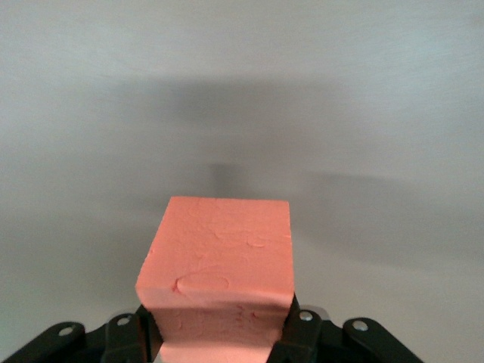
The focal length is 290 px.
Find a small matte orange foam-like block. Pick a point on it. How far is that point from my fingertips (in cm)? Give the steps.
Where the fingertips would meet: pixel (224, 289), depth ≈ 16.4 cm
Small matte orange foam-like block: pixel (215, 283), depth ≈ 10.9 cm
Forward = object depth - fingertip depth = 10.9 - 16.4 = -5.5 cm
Right of the fingertips ≈ 0.0 cm
Down from the fingertips ≈ -2.2 cm
Total distance = sqrt(forward^2 + right^2 + down^2) = sqrt((-5.5)^2 + 0.0^2 + (-2.2)^2) = 5.9 cm
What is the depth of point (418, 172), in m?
0.228
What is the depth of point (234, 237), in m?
0.127
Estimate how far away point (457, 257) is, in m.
0.242
